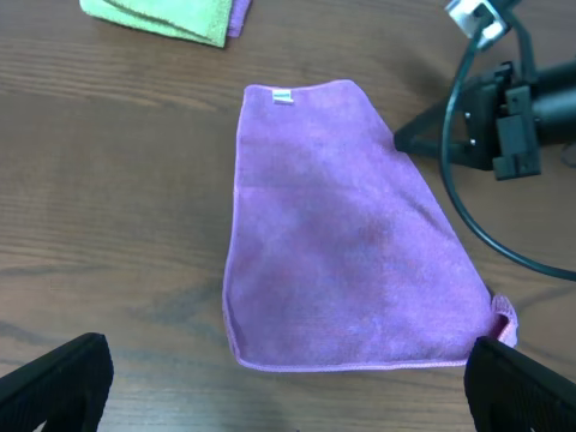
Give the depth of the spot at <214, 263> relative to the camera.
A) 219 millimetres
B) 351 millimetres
B

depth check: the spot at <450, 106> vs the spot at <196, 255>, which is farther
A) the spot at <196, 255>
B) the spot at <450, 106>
A

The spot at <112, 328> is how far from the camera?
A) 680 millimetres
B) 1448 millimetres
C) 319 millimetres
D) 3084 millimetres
C

